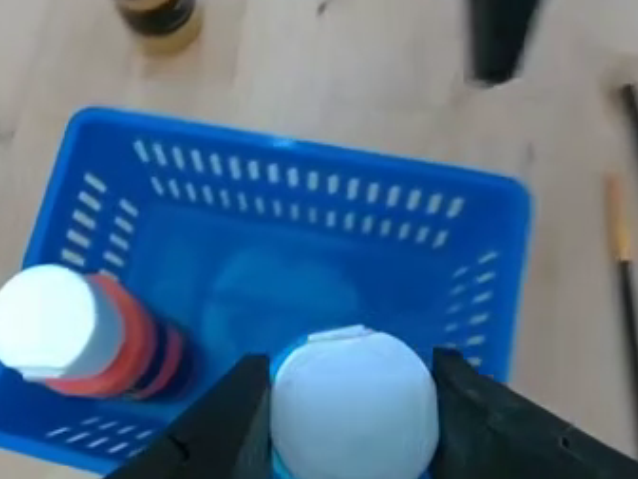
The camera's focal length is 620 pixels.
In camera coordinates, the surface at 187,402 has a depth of 237 millimeters.
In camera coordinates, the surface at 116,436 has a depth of 197 millimeters.
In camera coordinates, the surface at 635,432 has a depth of 229 millimeters.
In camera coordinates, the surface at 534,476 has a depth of 66 millimeters.
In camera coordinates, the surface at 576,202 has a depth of 255 millimeters.
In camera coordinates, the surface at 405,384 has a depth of 96 millimeters.
